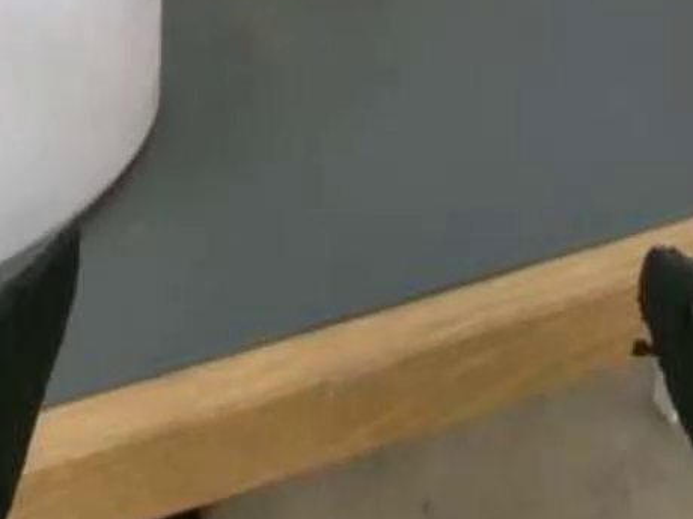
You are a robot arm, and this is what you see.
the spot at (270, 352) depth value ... 7 inches
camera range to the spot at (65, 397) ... 7 inches
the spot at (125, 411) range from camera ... 7 inches
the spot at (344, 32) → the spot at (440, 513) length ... 35 inches
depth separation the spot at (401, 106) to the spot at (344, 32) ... 2 inches
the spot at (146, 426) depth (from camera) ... 7 inches
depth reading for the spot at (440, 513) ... 44 inches
